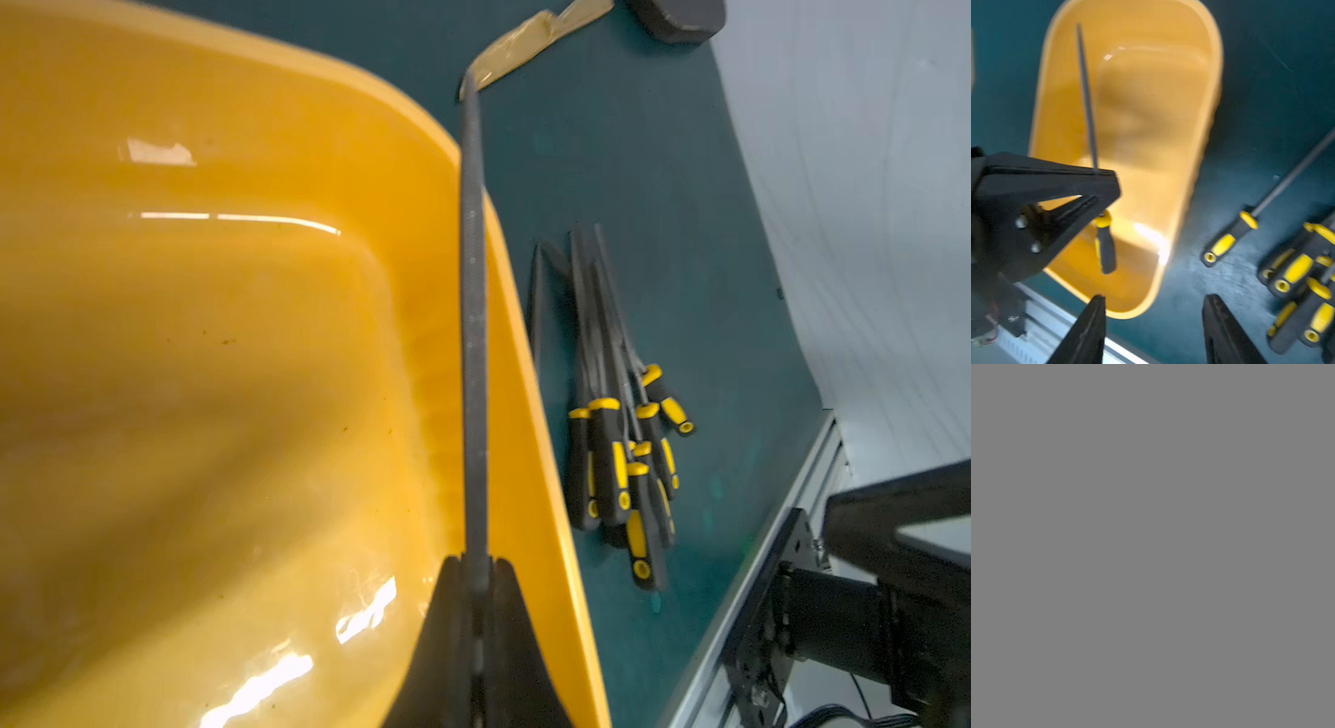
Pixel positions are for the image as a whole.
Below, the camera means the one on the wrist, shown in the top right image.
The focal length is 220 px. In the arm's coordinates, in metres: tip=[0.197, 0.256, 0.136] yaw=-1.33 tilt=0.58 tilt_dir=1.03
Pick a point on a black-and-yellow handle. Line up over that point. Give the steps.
Black-and-yellow handle: pixel (1104, 247)
Spot straight below the gripper: (1204, 231)
Gap right in the image ≈ -0.061 m
Gap up in the image ≈ 0.000 m
Image right, in the arm's axes = (cos(yaw), sin(yaw)) = (cos(-1.33), sin(-1.33)) = (0.238, -0.971)
Image up, in the arm's axes = (-sin(yaw), cos(yaw)) = (0.971, 0.238)
Move = gap right · image right + gap up · image up = -0.061 · (0.238, -0.971) + 0.000 · (0.971, 0.238) = (-0.015, 0.059) m
New position = tip + move = (0.197, 0.256) + (-0.015, 0.059) = (0.182, 0.315) m
Length of the move = √((-0.015)² + 0.059²) = 0.061 m
Lined up already (within 0.02 m)? 0.061 ≥ 0.02, so no
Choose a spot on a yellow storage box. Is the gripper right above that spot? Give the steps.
Yellow storage box: pixel (1169, 91)
Spot straight below the gripper: (1204, 231)
Gap right in the image ≈ -0.038 m
Gap up in the image ≈ 0.131 m
Image right, in the arm's axes = (cos(yaw), sin(yaw)) = (cos(-1.33), sin(-1.33)) = (0.238, -0.971)
Image up, in the arm's axes = (-sin(yaw), cos(yaw)) = (0.971, 0.238)
Move = gap right · image right + gap up · image up = -0.038 · (0.238, -0.971) + 0.131 · (0.971, 0.238) = (0.118, 0.068) m
New position = tip + move = (0.197, 0.256) + (0.118, 0.068) = (0.315, 0.324) m
Length of the move = √(0.118² + 0.068²) = 0.136 m
Lined up (within 0.02 m)? 0.136 ≥ 0.02, so no
